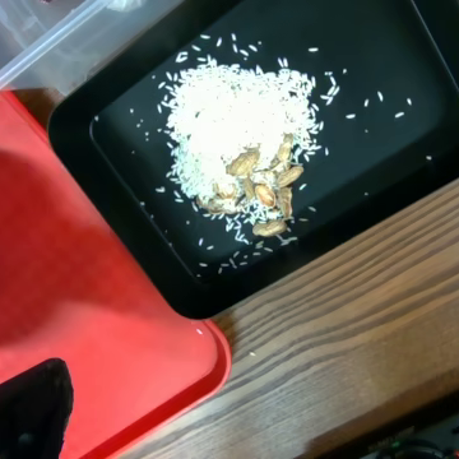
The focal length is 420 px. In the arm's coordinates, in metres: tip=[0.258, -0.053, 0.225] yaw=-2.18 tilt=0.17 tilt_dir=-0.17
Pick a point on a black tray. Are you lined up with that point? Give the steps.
Black tray: pixel (402, 42)
Going straight down, the gripper lands at: (292, 192)
Offset right in the image ≈ 0.072 m
Offset up in the image ≈ 0.106 m
Image right, in the arm's axes = (cos(yaw), sin(yaw)) = (cos(-2.18), sin(-2.18)) = (-0.572, -0.820)
Image up, in the arm's axes = (-sin(yaw), cos(yaw)) = (0.820, -0.572)
Move = offset right × image right + offset up × image up = 0.072 × (-0.572, -0.820) + 0.106 × (0.820, -0.572) = (0.046, -0.120) m
New position = tip + move = (0.258, -0.053) + (0.046, -0.120) = (0.304, -0.173) m
Distance to move = √(0.046² + (-0.120)²) = 0.129 m
Lined up (within 0.02 m)? 0.129 ≥ 0.02, so no
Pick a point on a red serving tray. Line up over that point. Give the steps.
Red serving tray: pixel (56, 297)
Going straight down, the gripper lands at: (292, 192)
Offset right in the image ≈ -0.208 m
Offset up in the image ≈ -0.102 m
Image right, in the arm's axes = (cos(yaw), sin(yaw)) = (cos(-2.18), sin(-2.18)) = (-0.572, -0.820)
Image up, in the arm's axes = (-sin(yaw), cos(yaw)) = (0.820, -0.572)
Move = offset right × image right + offset up × image up = -0.208 × (-0.572, -0.820) + (-0.102) × (0.820, -0.572) = (0.035, 0.229) m
New position = tip + move = (0.258, -0.053) + (0.035, 0.229) = (0.293, 0.176) m
Distance to move = √(0.035² + 0.229²) = 0.232 m
Lined up before the move (within 0.02 m)? 0.232 ≥ 0.02, so no
